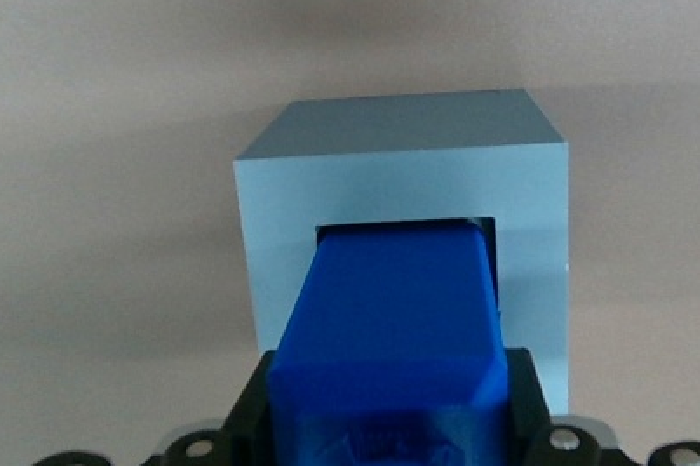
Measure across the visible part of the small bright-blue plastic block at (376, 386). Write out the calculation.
True size ≈ 4.5 cm
Edge pixels: (269, 386), (507, 386)
Size in the image = 507 - 269 = 238 px
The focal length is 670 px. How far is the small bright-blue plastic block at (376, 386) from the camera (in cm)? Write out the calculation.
Depth = focal length · true size / size in the image = 670 · 4.5 / 238 = 12.7 cm
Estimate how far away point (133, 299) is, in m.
0.271
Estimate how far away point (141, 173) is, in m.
0.259
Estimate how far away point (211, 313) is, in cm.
27.3
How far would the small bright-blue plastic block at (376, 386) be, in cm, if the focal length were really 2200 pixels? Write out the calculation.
Depth = focal length · true size / size in the image = 2200 · 4.5 / 238 = 41.6 cm
